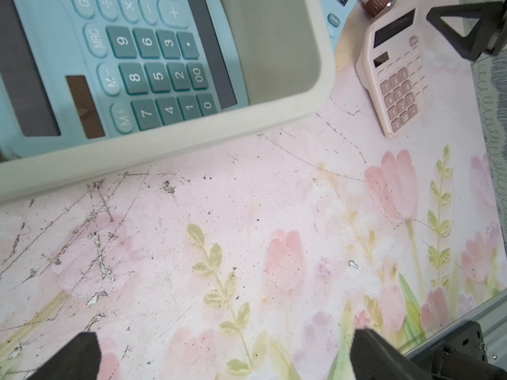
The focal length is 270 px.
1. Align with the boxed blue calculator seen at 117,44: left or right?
left
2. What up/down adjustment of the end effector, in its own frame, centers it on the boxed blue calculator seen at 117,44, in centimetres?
9.0 up
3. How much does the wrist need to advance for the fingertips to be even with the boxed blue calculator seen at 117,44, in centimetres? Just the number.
12.0
